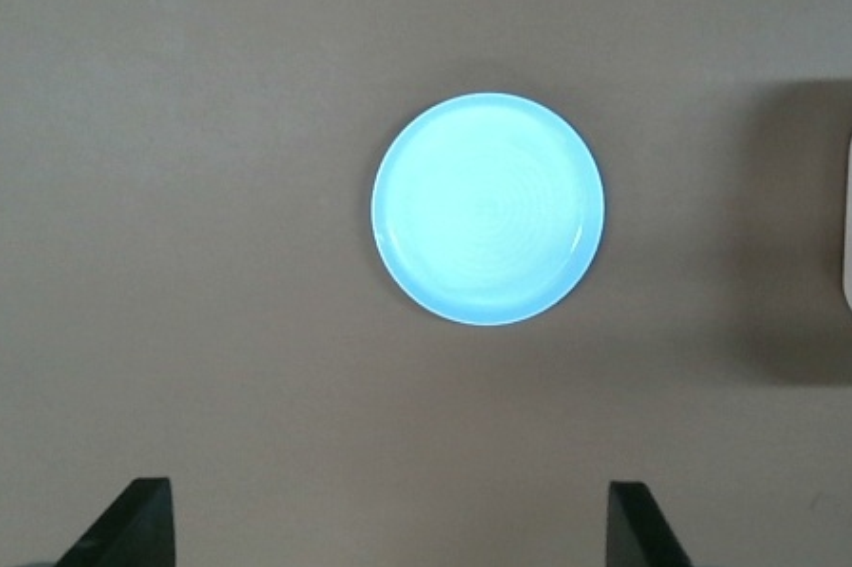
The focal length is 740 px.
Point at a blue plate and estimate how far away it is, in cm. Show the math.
Position in the image: (487, 202)
Edges: (371, 209), (603, 209)
Span in the image = 603 − 371 = 232 px
Actual span ≈ 18.7 cm
Distance from the camera = focal length × actual span ÷ span in the image = 740 × 18.7 ÷ 232 = 59.6 cm
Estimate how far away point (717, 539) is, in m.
0.641
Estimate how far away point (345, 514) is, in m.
0.630
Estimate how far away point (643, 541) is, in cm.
12.4
